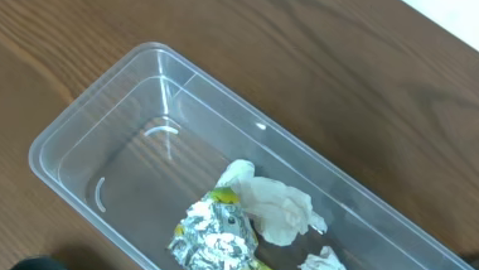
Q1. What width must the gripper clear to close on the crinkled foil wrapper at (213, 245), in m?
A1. 0.065m

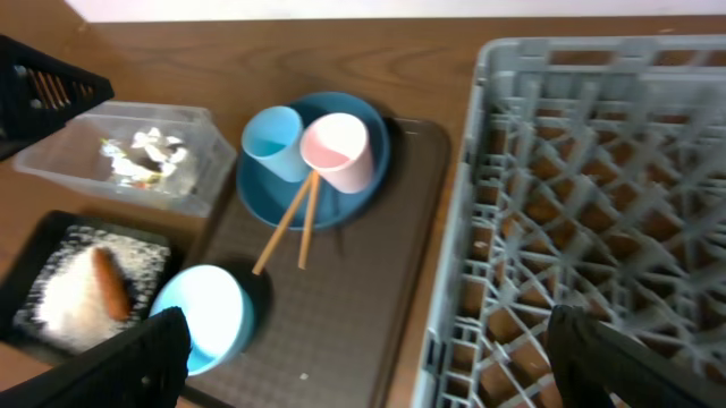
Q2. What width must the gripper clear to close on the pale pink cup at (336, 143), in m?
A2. 0.095m

